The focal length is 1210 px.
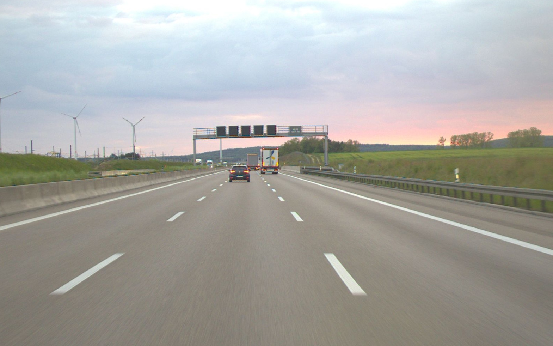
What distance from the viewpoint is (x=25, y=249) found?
20.7 metres

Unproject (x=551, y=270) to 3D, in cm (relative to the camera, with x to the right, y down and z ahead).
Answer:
(387, 137, 1703)

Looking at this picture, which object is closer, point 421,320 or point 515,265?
point 421,320

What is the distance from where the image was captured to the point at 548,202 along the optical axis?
3883 centimetres

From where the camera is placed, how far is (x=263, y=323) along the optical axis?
11.3 meters

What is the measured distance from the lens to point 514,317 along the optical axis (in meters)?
12.0

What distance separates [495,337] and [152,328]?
3103 mm

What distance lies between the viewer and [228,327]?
11087 millimetres

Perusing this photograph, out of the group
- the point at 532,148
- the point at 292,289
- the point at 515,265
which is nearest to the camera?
the point at 292,289

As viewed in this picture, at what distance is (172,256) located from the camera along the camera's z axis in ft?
62.8

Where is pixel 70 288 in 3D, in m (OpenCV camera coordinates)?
(-2.46, 1.37, 14.38)

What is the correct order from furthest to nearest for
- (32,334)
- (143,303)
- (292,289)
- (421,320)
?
(292,289)
(143,303)
(421,320)
(32,334)

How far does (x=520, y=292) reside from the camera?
557 inches

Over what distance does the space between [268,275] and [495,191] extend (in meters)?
33.1

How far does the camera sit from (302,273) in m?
16.4

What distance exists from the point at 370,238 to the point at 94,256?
6.73 m

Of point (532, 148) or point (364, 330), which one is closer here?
point (364, 330)

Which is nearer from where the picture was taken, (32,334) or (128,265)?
(32,334)

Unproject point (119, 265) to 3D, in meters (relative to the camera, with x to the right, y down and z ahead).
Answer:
(-2.28, 1.33, 17.54)

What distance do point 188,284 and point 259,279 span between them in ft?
3.40

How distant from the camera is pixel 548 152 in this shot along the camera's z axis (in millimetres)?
55497

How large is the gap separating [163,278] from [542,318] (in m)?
5.56

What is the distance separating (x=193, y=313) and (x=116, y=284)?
9.64 feet
